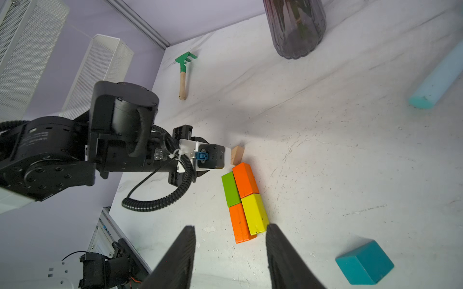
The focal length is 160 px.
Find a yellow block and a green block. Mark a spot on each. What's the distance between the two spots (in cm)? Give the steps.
Yellow block: at (253, 205), depth ≈ 29.4 cm
Green block: at (232, 196), depth ≈ 32.3 cm
Gap across the image ≈ 3.8 cm
Depth gap = 32.3 - 29.4 = 2.9 cm
Distance = √(gap across the image² + depth gap²) = √(3.8² + 2.9²) = 4.8 cm
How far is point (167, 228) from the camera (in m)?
0.44
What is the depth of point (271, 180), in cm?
31.7
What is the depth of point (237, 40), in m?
0.48
